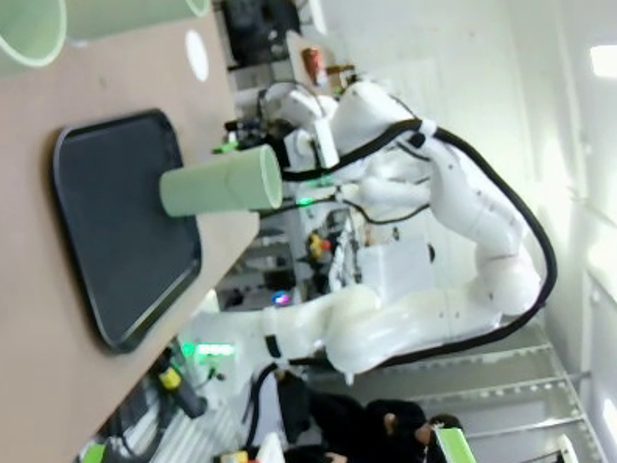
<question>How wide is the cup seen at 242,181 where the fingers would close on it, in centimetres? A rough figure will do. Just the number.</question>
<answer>7</answer>
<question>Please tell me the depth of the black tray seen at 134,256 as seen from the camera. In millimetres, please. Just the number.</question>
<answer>715</answer>
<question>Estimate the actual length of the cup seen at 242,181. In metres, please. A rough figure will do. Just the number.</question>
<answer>0.17</answer>
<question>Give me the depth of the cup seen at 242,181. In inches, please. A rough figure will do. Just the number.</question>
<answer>29</answer>
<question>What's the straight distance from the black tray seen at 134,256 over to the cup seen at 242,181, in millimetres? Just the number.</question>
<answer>172</answer>
